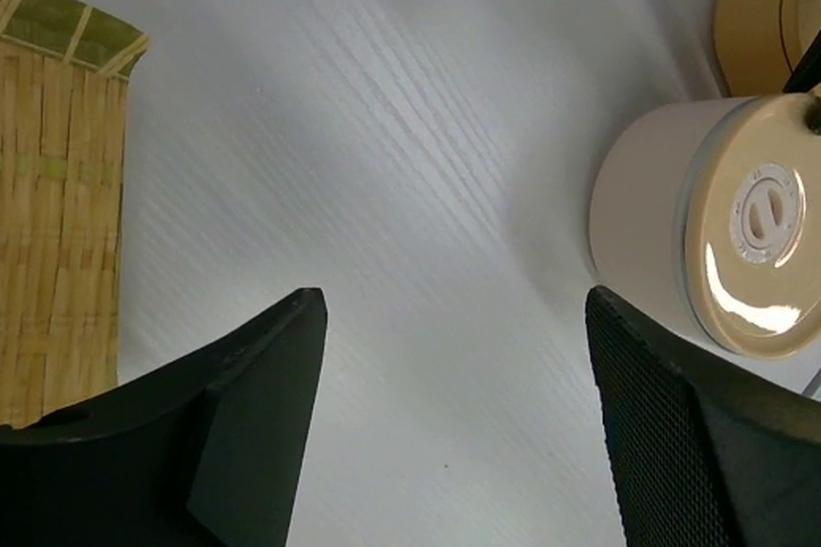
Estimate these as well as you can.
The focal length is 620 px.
<question>What is the Euclidean distance from the gripper fingertips to the woven yellow tray at (32, 65)?</question>
<answer>133 mm</answer>
<question>The lid at (780, 192) is on the left or the right of the end effector?</question>
<answer>right</answer>
<question>what is distance of the lid at (780, 192) to the camera</question>
<answer>261 mm</answer>
